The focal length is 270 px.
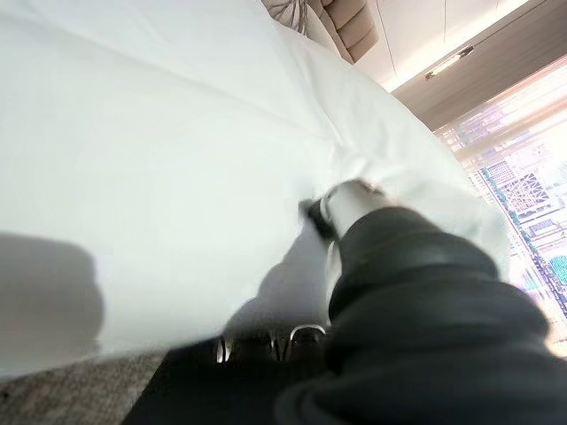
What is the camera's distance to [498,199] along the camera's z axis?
1603 millimetres

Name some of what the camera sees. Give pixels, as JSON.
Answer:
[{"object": "duvet", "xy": [177, 133]}]
